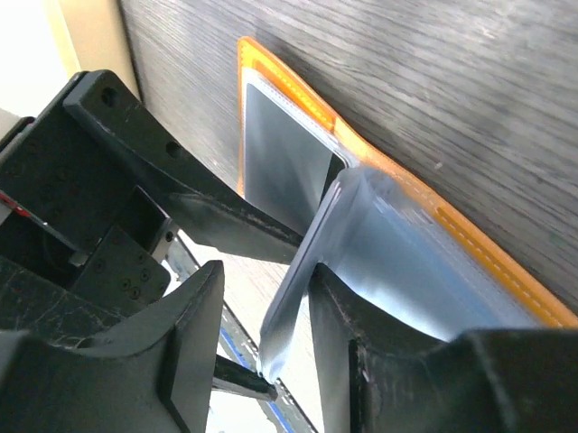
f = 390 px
- the spot at (x=509, y=58) distance from viewpoint (inches): 3
- the spot at (x=189, y=370) camera depth (inches): 3
- measured depth of the spot at (x=102, y=345) (inches): 3
- the spot at (x=521, y=261) camera depth (inches): 4
- depth to the spot at (x=335, y=277) (inches): 5
